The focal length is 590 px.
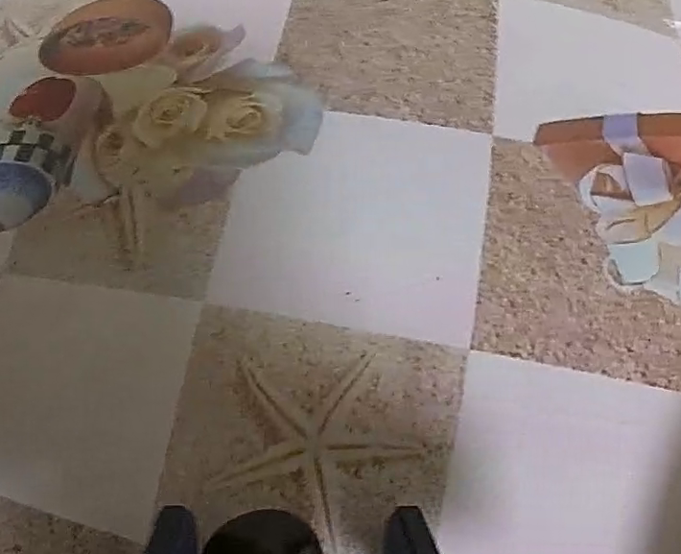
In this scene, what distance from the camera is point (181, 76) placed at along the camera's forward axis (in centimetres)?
17.5

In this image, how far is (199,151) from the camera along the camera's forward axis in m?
0.163

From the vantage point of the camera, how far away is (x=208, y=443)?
5.25 inches

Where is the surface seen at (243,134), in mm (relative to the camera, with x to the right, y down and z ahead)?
(-27, -41, 164)

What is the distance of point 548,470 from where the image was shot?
126 millimetres

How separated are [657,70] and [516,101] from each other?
0.057m

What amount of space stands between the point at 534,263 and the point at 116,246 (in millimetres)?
112

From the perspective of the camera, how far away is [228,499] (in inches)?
5.04

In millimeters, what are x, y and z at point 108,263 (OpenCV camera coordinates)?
(-63, -5, 153)

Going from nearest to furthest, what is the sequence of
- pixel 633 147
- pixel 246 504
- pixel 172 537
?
pixel 172 537
pixel 246 504
pixel 633 147

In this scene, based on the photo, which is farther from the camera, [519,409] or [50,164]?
[50,164]

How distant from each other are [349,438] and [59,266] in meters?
0.094

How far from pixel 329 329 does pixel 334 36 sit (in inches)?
3.76

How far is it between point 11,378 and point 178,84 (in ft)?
0.335

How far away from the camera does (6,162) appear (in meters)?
0.170

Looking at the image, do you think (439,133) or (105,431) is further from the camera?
(439,133)

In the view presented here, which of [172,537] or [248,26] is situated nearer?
[172,537]

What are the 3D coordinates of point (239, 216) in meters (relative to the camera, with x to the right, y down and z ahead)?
(-0.027, -0.016, 0.155)

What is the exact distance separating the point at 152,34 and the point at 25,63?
5.2 cm

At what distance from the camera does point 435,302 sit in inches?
5.63

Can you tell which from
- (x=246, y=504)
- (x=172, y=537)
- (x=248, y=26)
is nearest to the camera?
(x=172, y=537)

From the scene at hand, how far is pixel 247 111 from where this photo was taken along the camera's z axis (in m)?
0.167

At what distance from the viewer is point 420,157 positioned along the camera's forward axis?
15.8 cm
